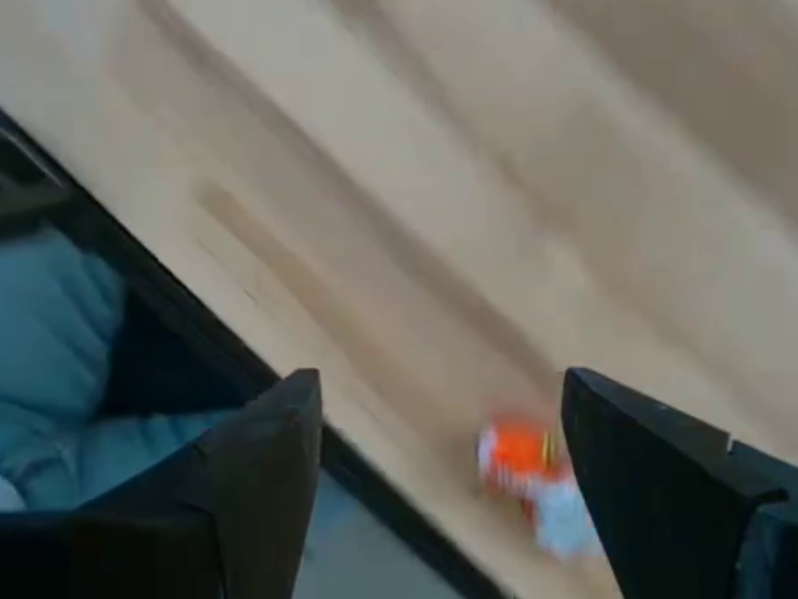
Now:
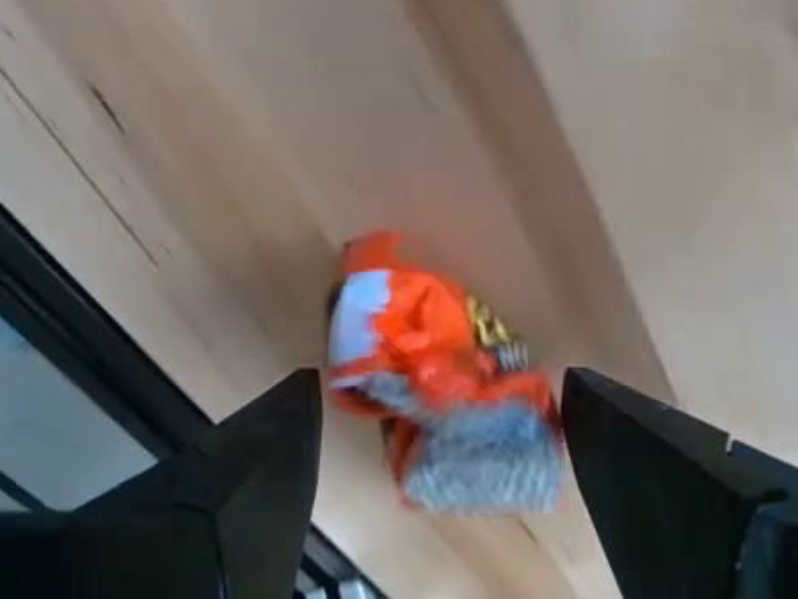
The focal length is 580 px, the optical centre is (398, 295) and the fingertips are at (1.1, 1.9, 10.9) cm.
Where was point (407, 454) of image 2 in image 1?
[528, 518]
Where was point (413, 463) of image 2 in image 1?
[531, 521]
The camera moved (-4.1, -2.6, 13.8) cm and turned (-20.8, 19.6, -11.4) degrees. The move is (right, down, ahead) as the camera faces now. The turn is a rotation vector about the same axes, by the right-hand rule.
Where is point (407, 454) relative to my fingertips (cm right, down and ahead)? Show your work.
In image 1: (528, 518)
Lens distortion: small
Without the rotation = (528, 518) rotated by (20.8, -19.6, 11.4) degrees = (301, 296)
Parallax in y = 296 − 454 = -158 px
Pixels from centre = 296 − 295 = 1 px
Depth = (focal length × move down − pixels from centre × move ahead) / parallax = (580 × (-2.6) − 1 × 13.8) / (-158) = (-1508 − 13.8) / (-158) = -1521.8 / (-158) = 9.6 cm
Right of the camera = (x − centre x) × depth / focal length = (407 − 398) × 9.6 / 580 = 0.1 cm
Down from the camera = (y − centre y) × depth / focal length = (454 − 295) × 9.6 / 580 = 2.6 cm
From the fingertips = (right, down, depth) − fingertips = (0.1, 2.6, 9.6) − (1.1, 1.9, 10.9) = (-1.0, 0.7, -1.3) cm
Between the fingers? yes
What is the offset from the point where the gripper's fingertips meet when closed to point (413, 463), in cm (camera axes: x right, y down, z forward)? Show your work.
In image 1: (531, 521)
Lens distortion: small
Without the rotation = (531, 521) rotated by (20.8, -19.6, 11.4) degrees = (304, 299)
Parallax in y = 299 − 463 = -164 px
Pixels from centre = 299 − 295 = 4 px
Depth = (focal length × move down − pixels from centre × move ahead) / parallax = (580 × (-2.6) − 4 × 13.8) / (-164) = (-1508 − 55.2) / (-164) = -1563.2 / (-164) = 9.5 cm
Right of the camera = (x − centre x) × depth / focal length = (413 − 398) × 9.5 / 580 = 0.2 cm
Down from the camera = (y − centre y) × depth / focal length = (463 − 295) × 9.5 / 580 = 2.8 cm
From the fingertips = (right, down, depth) − fingertips = (0.2, 2.8, 9.5) − (1.1, 1.9, 10.9) = (-0.9, 0.9, -1.4) cm
Between the fingers? yes
